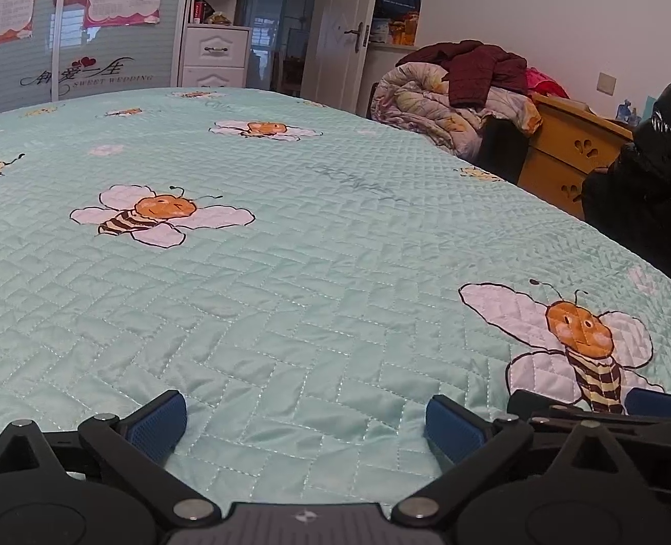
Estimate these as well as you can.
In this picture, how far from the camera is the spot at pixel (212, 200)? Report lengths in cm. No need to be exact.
roughly 31 cm
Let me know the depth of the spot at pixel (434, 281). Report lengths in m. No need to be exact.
roughly 0.25 m
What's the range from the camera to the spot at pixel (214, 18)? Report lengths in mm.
roughly 1810 mm
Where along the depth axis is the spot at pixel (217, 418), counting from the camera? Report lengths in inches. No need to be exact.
roughly 5 in
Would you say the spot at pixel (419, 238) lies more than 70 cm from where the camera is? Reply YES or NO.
NO
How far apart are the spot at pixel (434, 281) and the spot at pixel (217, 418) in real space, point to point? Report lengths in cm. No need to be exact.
roughly 17 cm
